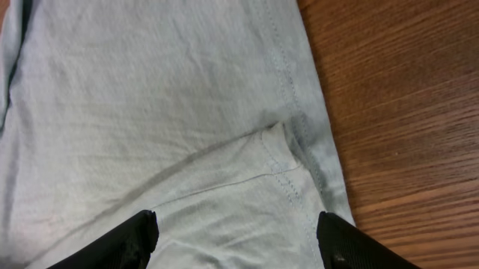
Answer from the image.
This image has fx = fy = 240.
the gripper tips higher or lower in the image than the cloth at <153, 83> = lower
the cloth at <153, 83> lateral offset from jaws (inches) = left by 2.4
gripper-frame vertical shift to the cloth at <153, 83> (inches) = up by 1.3
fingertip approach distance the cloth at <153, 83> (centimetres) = 9.9
